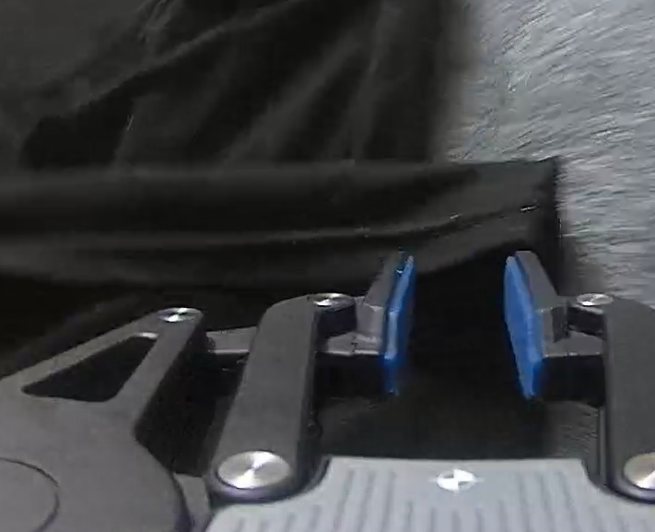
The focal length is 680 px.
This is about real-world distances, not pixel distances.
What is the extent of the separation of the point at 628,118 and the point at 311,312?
0.142 metres

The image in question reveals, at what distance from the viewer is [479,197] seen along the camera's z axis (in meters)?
0.180

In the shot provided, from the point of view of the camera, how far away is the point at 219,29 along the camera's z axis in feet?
0.809

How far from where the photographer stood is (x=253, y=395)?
80 millimetres

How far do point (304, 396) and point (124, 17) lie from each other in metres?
0.248

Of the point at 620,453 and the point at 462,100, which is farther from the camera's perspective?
the point at 462,100

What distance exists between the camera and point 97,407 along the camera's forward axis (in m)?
0.075

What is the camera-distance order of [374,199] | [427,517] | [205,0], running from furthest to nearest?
1. [205,0]
2. [374,199]
3. [427,517]

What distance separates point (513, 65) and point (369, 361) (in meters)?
0.152

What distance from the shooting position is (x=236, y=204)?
20.2 cm

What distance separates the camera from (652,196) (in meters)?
0.186

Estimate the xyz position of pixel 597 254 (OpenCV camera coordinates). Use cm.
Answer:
(7.6, -0.2, 18.8)

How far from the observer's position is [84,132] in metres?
0.263

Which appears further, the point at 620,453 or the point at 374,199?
the point at 374,199

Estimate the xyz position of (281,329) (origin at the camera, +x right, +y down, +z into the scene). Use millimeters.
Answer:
(-6, 9, 95)

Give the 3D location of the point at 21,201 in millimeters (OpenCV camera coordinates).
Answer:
(-110, -18, 232)

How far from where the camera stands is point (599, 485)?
0.197ft

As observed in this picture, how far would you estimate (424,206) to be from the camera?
184 mm

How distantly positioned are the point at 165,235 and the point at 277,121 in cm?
5.4

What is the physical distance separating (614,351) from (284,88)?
17.5 cm

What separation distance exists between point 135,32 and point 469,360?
19.1 cm

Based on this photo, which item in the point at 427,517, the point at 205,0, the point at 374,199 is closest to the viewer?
the point at 427,517
